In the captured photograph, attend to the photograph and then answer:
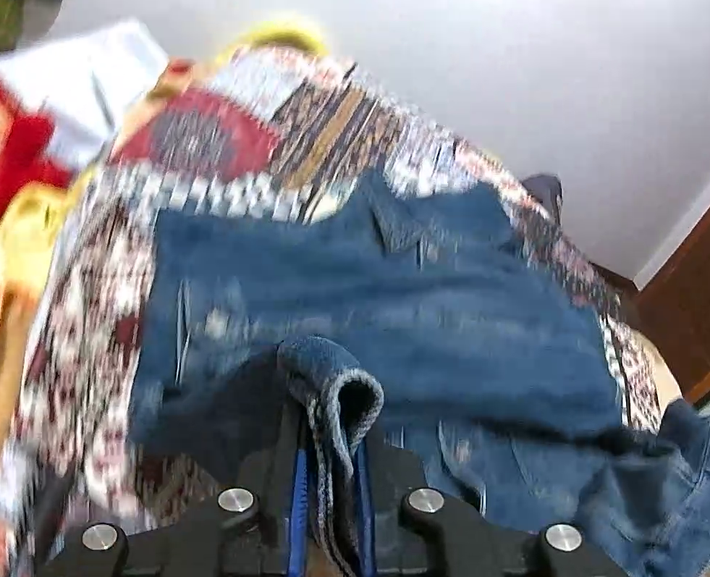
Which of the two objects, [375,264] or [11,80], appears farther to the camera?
[11,80]

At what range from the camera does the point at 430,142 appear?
2.430ft

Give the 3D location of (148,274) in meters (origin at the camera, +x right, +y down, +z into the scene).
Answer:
(-0.172, -0.012, 0.343)

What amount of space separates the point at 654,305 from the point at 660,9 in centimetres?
152.0

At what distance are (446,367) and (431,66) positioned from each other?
1.38m

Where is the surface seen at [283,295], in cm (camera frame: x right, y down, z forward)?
(-5.8, 0.5, 35.7)

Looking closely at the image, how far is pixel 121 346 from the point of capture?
0.990 ft

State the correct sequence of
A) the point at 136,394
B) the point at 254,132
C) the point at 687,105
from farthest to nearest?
the point at 687,105, the point at 254,132, the point at 136,394

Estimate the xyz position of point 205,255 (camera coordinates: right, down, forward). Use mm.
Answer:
(-124, -28, 357)

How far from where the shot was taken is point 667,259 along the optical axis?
79.82 inches

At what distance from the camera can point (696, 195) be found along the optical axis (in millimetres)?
1822

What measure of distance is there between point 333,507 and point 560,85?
5.925 feet

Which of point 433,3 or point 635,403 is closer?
point 635,403

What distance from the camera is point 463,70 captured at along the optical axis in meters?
1.44

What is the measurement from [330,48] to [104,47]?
857mm

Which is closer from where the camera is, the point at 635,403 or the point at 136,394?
the point at 136,394

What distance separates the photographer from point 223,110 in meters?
0.55

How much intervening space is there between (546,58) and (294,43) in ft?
3.01

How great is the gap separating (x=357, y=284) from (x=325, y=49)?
1252mm

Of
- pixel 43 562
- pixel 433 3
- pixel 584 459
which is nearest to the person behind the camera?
pixel 43 562

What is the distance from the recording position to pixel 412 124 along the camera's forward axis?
0.74 metres

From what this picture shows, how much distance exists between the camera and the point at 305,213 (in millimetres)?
454

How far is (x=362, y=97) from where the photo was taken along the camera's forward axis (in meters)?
0.70
